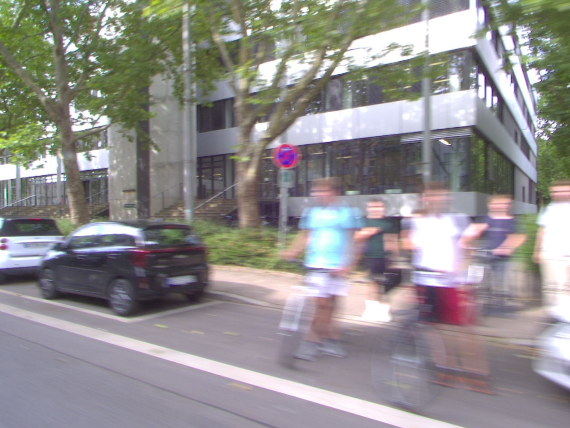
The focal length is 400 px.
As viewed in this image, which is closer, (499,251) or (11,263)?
(499,251)

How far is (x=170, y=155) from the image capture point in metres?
25.4

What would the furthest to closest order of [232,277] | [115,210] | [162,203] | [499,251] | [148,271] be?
[115,210]
[162,203]
[232,277]
[148,271]
[499,251]

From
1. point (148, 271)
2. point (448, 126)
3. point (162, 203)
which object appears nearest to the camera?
point (148, 271)

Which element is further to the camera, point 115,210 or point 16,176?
point 16,176

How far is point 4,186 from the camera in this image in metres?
51.0

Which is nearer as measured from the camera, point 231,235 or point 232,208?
point 231,235

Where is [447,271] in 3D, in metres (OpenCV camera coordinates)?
(1.52, 0.52, 3.61)

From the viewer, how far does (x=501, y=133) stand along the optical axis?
2550 centimetres

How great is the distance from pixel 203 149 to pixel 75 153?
14.2 m

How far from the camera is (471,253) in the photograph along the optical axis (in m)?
3.70

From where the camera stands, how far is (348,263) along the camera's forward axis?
14.4ft

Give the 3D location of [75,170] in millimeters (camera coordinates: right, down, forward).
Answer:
(-8118, -1614, 16143)

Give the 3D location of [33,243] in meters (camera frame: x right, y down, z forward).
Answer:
(-5.97, 0.67, 9.97)

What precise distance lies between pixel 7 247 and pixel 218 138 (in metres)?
20.3

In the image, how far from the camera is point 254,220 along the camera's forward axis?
1121 cm

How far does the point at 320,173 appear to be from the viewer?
83.7 feet

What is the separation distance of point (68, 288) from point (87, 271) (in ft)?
2.01

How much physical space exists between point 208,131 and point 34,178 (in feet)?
92.9

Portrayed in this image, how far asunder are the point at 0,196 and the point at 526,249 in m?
59.8

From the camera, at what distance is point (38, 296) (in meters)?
8.14

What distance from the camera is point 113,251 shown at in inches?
261

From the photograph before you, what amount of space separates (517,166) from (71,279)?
123ft
